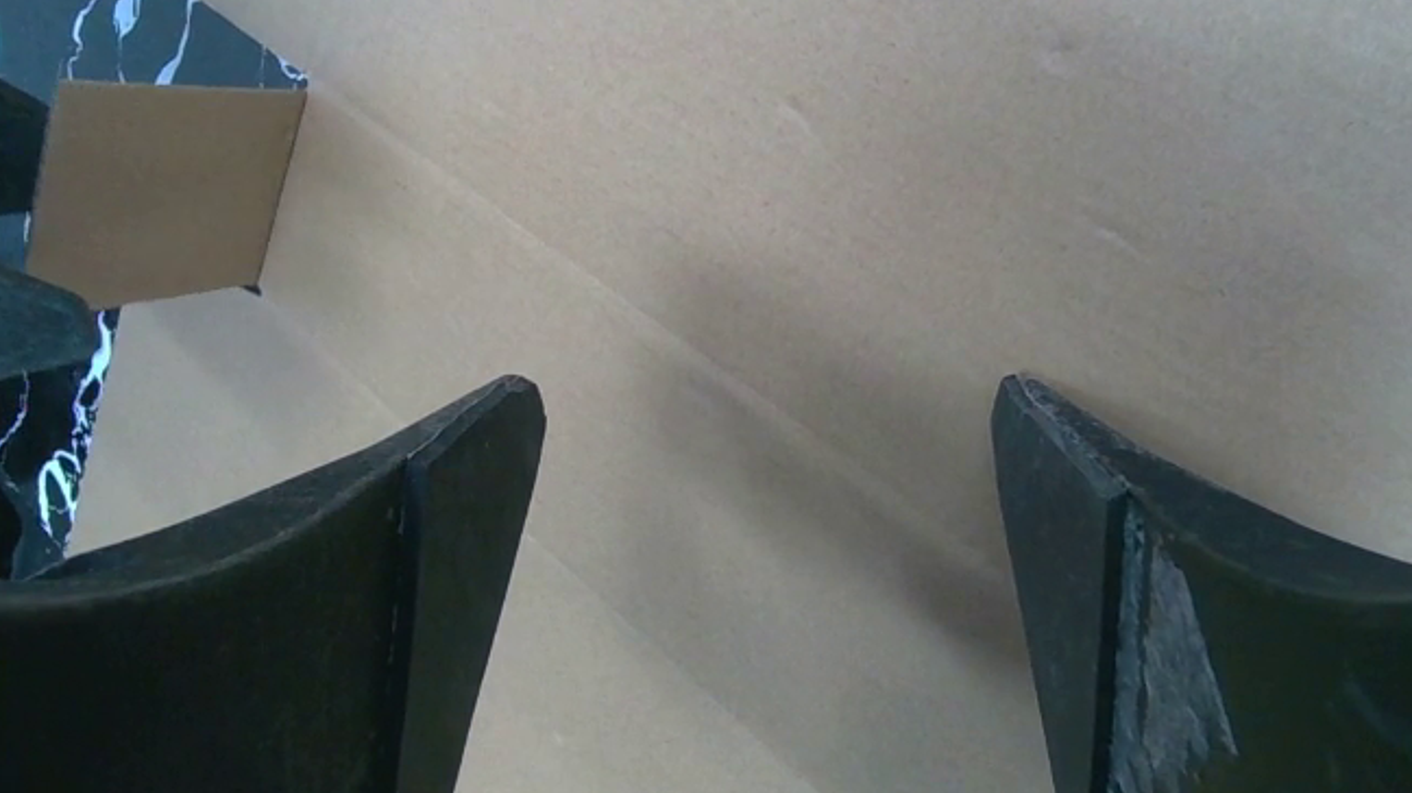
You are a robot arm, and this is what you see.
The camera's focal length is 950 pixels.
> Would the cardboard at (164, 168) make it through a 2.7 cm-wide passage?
No.
